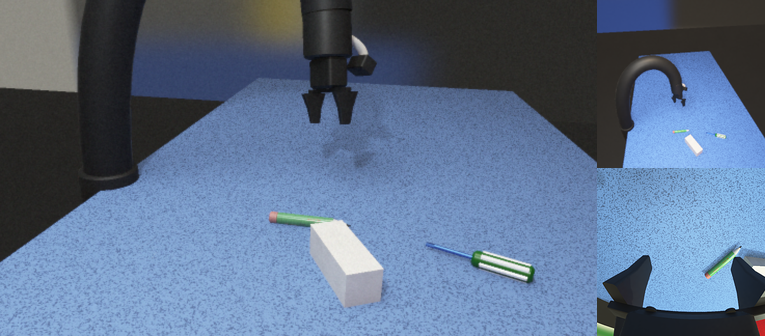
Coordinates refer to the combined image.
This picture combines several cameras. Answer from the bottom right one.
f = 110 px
Prompt: Is the closest approach of the TCP's axis to the marker within 0.05 m? (yes/no)
Response: no

Prompt: How much should the hand move in the plane normal to the approach direction to point right at the block, in m? Round it.
Response: 0.17 m to the right, then 0.10 m down

Prompt: Distance the end effector must still advance to draw even with the marker, in m? Round it.
Response: 0.12 m

